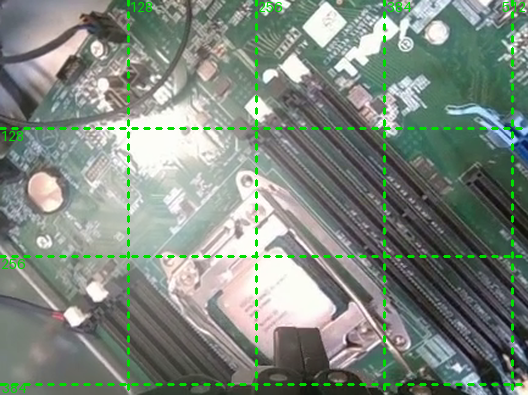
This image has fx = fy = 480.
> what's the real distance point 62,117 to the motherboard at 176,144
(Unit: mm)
Approx. 59 mm
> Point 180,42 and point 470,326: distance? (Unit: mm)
Approx. 166 mm
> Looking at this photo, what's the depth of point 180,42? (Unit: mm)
Approx. 202 mm
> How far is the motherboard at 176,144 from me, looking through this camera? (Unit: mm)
Approx. 213 mm
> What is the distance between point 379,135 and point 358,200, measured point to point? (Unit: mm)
Approx. 27 mm
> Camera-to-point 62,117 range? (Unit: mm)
Approx. 226 mm
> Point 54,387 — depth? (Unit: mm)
Approx. 213 mm
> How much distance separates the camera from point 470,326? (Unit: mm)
Approx. 190 mm
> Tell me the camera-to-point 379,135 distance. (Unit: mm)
Approx. 188 mm
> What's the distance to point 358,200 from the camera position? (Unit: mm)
Approx. 193 mm
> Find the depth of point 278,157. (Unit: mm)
Approx. 196 mm
